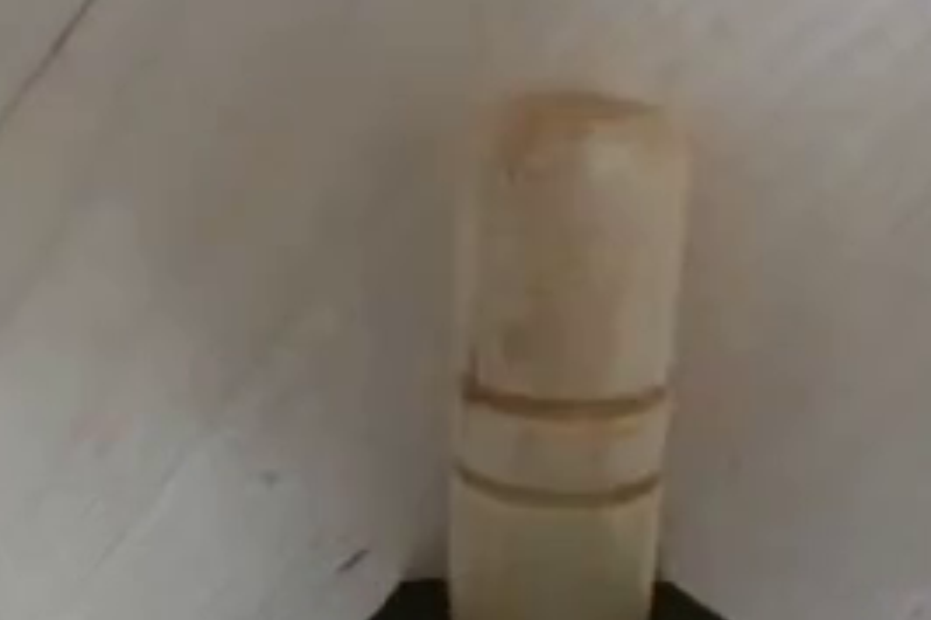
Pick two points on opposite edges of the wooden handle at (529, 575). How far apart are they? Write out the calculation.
Real size ~ 1.6 cm
Endpoints: (451, 570), (653, 583)
Apparent size = sqrt((653 - 451)**2 + (583 - 570)**2) = 202 px
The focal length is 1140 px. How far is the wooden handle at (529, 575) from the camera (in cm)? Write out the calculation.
Distance = focal length * real size / apparent size = 1140 * 1.6 / 202 = 9.0 cm
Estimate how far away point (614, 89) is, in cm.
8.0
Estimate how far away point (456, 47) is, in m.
0.079
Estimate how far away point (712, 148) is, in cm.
8.3
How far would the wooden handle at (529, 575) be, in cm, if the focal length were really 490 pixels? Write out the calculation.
Distance = focal length * real size / apparent size = 490 * 1.6 / 202 = 3.9 cm
